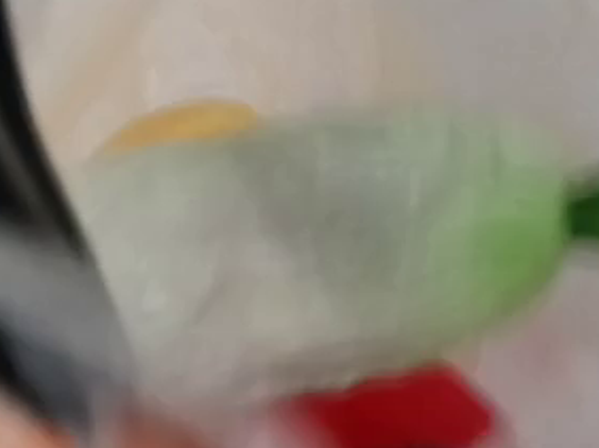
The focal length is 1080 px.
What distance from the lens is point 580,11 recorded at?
1.392ft

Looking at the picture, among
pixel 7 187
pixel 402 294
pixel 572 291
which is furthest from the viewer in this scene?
pixel 572 291

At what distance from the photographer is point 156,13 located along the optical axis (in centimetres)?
41.6

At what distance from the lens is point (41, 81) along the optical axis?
1.315ft

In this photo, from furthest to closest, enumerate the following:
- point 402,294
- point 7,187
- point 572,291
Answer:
1. point 572,291
2. point 402,294
3. point 7,187

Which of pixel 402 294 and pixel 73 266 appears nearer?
pixel 73 266

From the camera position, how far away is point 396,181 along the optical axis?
0.589ft

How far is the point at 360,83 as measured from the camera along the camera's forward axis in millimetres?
405

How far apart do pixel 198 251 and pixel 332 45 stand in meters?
0.244

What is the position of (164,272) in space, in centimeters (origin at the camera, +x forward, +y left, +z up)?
(18.1, 2.3, -0.8)

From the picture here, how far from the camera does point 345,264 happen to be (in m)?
0.178

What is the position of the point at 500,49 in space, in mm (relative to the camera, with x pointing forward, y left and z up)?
(414, -77, 68)

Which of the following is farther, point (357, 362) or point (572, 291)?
point (572, 291)

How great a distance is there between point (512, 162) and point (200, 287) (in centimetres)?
5.6

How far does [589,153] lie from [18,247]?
0.329 meters

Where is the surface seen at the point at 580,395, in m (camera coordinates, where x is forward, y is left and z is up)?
(0.356, -0.095, -0.058)

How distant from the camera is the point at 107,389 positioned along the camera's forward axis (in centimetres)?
10.6

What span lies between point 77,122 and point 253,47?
72 mm

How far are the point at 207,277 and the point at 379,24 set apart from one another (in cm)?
25.7

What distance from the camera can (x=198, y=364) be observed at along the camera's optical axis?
17.9 centimetres

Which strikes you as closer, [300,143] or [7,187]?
[7,187]

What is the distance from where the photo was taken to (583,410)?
35.4 centimetres

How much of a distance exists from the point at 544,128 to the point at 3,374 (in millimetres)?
326
